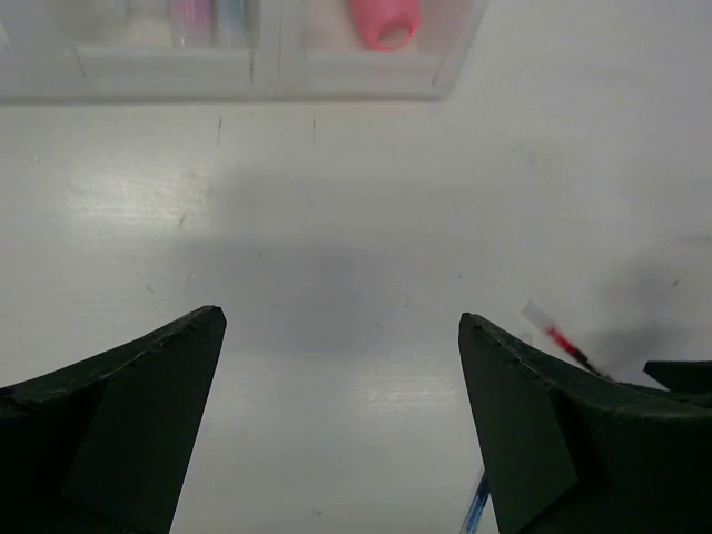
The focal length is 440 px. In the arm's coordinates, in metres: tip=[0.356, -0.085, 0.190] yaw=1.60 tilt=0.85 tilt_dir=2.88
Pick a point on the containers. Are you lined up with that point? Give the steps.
Containers: at (268, 72)
Spot straight below the gripper: (275, 274)
Gap right in the image ≈ -0.008 m
Gap up in the image ≈ 0.126 m
Image right, in the arm's axes = (cos(yaw), sin(yaw)) = (cos(1.60), sin(1.60)) = (-0.029, 1.000)
Image up, in the arm's axes = (-sin(yaw), cos(yaw)) = (-1.000, -0.029)
Move = gap right * image right + gap up * image up = -0.008 * (-0.029, 1.000) + 0.126 * (-1.000, -0.029) = (-0.126, -0.012) m
Goal = tip + move = (0.356, -0.085) + (-0.126, -0.012) = (0.230, -0.097) m
Distance to move = sqrt((-0.126)^2 + (-0.012)^2) = 0.127 m
Lined up (within 0.02 m)? 0.127 >= 0.02, so no
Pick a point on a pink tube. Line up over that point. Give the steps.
Pink tube: at (384, 20)
Spot straight below the gripper: (275, 274)
Gap right in the image ≈ 0.064 m
Gap up in the image ≈ 0.165 m
Image right, in the arm's axes = (cos(yaw), sin(yaw)) = (cos(1.60), sin(1.60)) = (-0.029, 1.000)
Image up, in the arm's axes = (-sin(yaw), cos(yaw)) = (-1.000, -0.029)
Move = gap right * image right + gap up * image up = 0.064 * (-0.029, 1.000) + 0.165 * (-1.000, -0.029) = (-0.167, 0.059) m
Goal = tip + move = (0.356, -0.085) + (-0.167, 0.059) = (0.189, -0.026) m
Distance to move = sqrt((-0.167)^2 + 0.059^2) = 0.177 m
Lined up before moving (within 0.02 m)? 0.177 >= 0.02, so no
